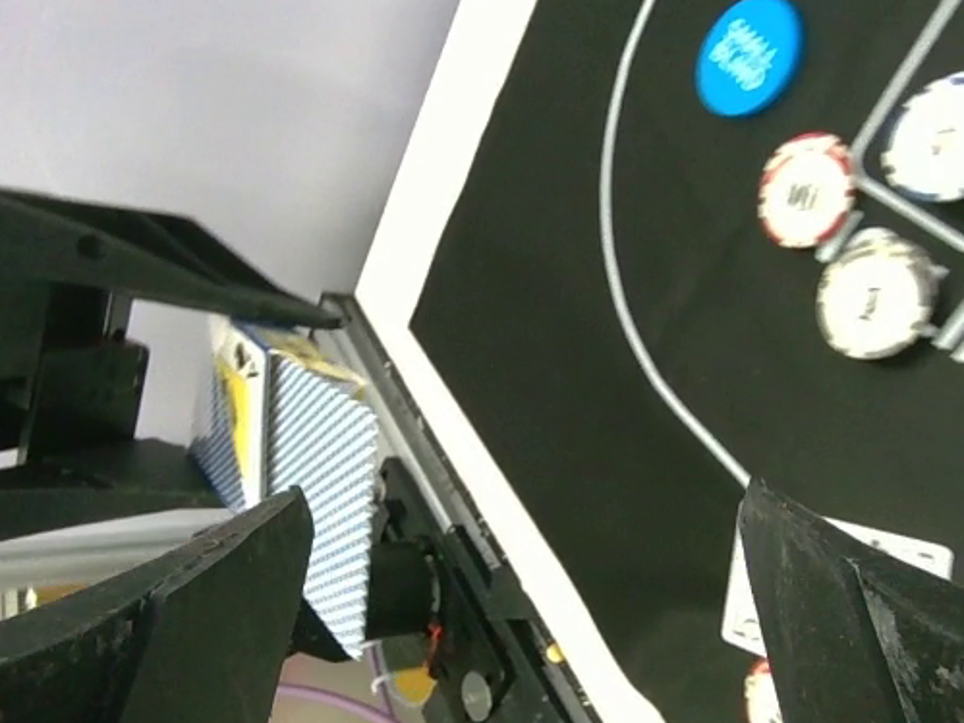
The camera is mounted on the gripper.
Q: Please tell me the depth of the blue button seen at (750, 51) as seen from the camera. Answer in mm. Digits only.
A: 324
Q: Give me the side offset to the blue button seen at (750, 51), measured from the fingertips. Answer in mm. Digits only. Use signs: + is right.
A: +92
